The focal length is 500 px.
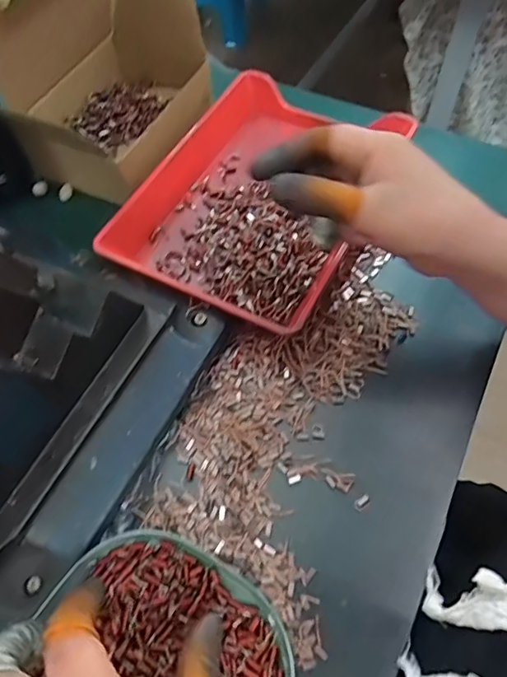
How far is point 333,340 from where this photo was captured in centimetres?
36.4

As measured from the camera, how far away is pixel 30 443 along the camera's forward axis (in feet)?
0.905

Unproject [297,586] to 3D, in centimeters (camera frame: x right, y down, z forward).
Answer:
(2.5, 14.1, 28.5)

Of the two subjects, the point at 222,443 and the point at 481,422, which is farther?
the point at 481,422

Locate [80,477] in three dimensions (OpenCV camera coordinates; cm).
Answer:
(-10.4, 8.3, 29.9)

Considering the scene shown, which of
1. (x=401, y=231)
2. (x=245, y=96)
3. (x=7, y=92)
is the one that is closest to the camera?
(x=401, y=231)

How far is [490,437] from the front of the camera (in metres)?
1.078

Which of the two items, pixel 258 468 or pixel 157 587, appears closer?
pixel 157 587

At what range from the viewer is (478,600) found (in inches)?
9.34

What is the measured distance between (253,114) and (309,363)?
0.266 metres

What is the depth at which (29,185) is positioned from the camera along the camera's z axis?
1.490 ft

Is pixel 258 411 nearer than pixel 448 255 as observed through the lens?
No

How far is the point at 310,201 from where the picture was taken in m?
0.277

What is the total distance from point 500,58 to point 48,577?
97.4cm

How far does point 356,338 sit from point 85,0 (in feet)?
1.230

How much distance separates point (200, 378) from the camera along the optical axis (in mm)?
350

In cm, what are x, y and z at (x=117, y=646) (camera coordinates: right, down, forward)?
(-7.0, 15.9, 25.8)

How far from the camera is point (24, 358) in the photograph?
0.924 feet

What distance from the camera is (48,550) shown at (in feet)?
0.930

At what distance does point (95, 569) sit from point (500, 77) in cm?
95.2

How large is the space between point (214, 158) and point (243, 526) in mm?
319

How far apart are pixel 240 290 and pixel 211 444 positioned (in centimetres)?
11.8

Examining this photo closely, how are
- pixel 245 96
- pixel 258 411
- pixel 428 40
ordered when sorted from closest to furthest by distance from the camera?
pixel 258 411 < pixel 245 96 < pixel 428 40
